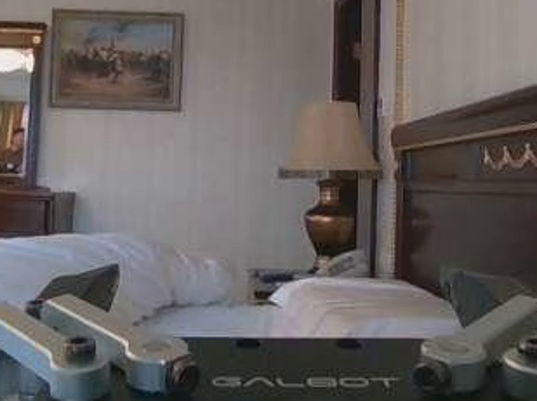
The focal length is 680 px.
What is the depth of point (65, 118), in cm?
389.2
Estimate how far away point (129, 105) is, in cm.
390.9
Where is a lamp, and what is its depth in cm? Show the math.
Pixel: (329, 151)
Edge pixels: (305, 109), (352, 232)
Span in the image = sqrt((352 - 305)**2 + (232 - 109)**2) = 132 px
Physical span ~ 52.1 cm
Depth = focal length * physical span / span in the image = 680 * 52.1 / 132 = 268.4 cm
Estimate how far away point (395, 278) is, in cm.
223.5
